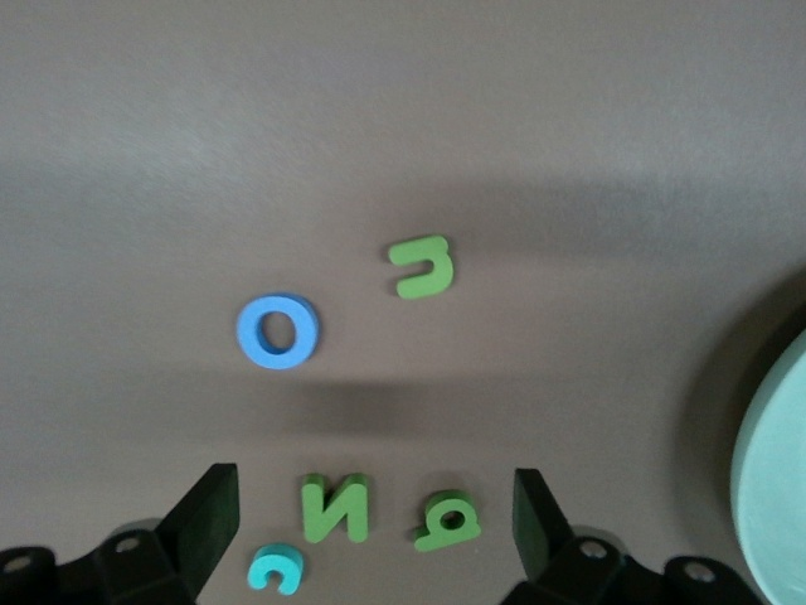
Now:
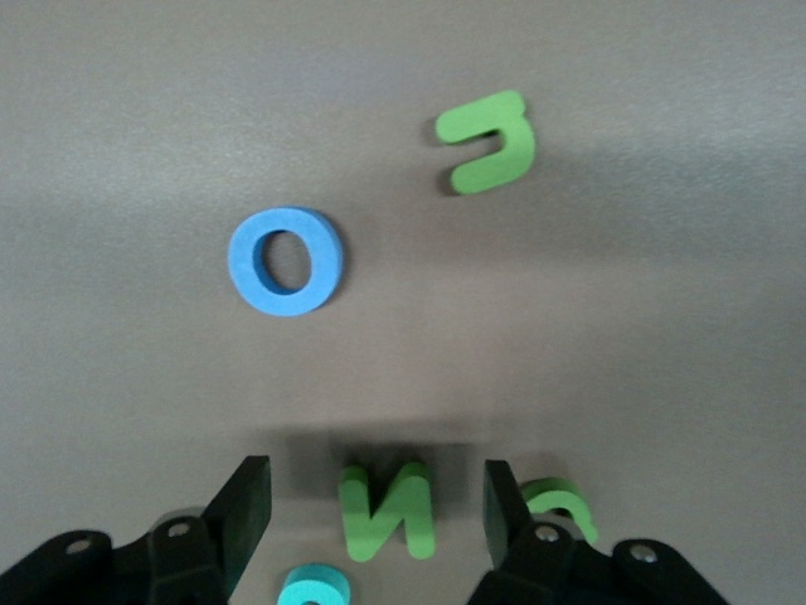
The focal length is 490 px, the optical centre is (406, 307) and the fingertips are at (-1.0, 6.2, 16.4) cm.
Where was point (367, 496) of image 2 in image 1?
[322, 496]
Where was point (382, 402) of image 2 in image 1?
[337, 431]
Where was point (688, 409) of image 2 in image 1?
[548, 448]
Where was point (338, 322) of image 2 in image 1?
[311, 374]
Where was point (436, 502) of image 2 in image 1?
[371, 503]
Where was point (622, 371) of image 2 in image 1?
[505, 420]
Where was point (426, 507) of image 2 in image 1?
[363, 506]
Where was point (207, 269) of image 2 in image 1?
[219, 333]
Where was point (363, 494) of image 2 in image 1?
[319, 495]
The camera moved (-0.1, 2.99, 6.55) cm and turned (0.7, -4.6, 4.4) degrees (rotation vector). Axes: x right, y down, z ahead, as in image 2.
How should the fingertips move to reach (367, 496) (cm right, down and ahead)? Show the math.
Match in image 1: (322, 496)
Lens distortion: small, but there's too little parallax to triangulate reliably
Estimated depth ≈ 15.5 cm
Right of the camera = (x − centre x) × depth ÷ focal length = (367 − 406) × 15.5 ÷ 490 = -1.2 cm
Down from the camera = (y − centre y) × depth ÷ focal length = (496 − 307) × 15.5 ÷ 490 = 6.0 cm
Offset = (right, down, depth) − fingertips = (-1.2, 6.0, 15.5) − (-1.0, 6.2, 16.4) = (-0.2, -0.2, -0.9) cm
Between the fingers? yes
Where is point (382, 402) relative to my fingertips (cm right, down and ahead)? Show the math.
Match in image 1: (337, 431)
Lens distortion: small
With the camera's turn undone = (337, 431) rotated by (-0.7, 4.6, -4.4) degrees = (386, 440)
Parallax in y = 440 − 402 = 38 px
Pixels from centre = 440 − 307 = 133 px
Depth = (focal length × move down − pixels from centre × move ahead) ÷ parallax = (490 × 2.99 − 133 × 6.55) ÷ 38 = (1465.1 − 871.15) ÷ 38 = 593.95 ÷ 38 = 15.6 cm
Right of the camera = (x − centre x) × depth ÷ focal length = (382 − 406) × 15.6 ÷ 490 = -0.8 cm
Down from the camera = (y − centre y) × depth ÷ focal length = (402 − 307) × 15.6 ÷ 490 = 3.0 cm
Offset = (right, down, depth) − fingertips = (-0.8, 3.0, 15.6) − (-1.0, 6.2, 16.4) = (0.2, -3.2, -0.8) cm
Between the fingers? no
